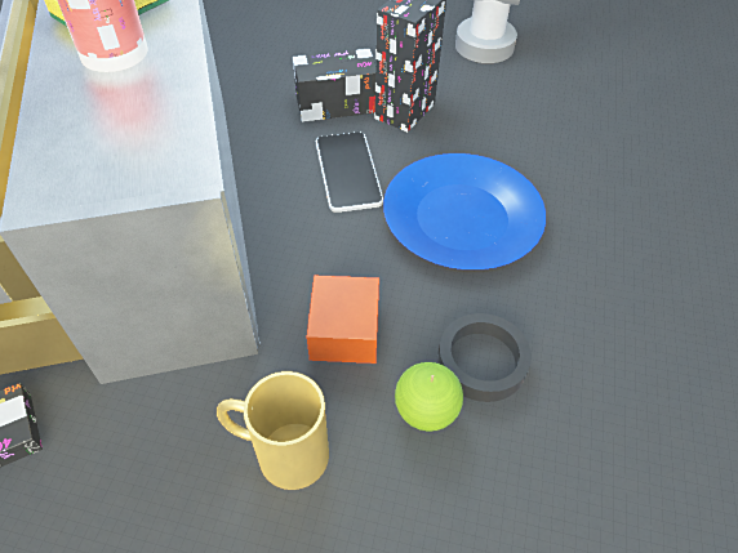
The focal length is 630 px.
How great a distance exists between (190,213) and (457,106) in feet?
1.979

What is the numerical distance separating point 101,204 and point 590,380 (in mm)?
533

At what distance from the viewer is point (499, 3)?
1014 millimetres

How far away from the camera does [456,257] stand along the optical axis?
0.796 m

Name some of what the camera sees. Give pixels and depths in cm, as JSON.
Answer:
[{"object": "mug", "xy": [284, 420], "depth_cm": 65.1}, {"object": "box", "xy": [334, 84], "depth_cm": 93.6}, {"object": "plate", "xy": [465, 212], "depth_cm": 85.6}]

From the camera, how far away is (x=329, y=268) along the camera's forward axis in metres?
0.796

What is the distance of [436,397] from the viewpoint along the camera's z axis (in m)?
0.618

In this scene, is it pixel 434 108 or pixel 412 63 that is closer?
pixel 412 63

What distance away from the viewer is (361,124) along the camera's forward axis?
38.41 inches

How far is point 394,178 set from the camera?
0.870 meters

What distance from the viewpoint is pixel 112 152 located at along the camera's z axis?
1.820 ft

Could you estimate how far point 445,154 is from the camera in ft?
2.961

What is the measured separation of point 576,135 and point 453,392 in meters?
0.528

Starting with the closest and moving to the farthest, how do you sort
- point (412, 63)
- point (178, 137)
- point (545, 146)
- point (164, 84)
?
point (178, 137) < point (164, 84) < point (412, 63) < point (545, 146)

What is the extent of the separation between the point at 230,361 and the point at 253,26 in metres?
0.708

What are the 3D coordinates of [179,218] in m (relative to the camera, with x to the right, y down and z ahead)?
(-0.160, -0.049, 0.528)

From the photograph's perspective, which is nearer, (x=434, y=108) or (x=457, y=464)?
(x=457, y=464)

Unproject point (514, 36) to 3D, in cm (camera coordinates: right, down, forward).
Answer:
(24.7, -40.9, 107.0)
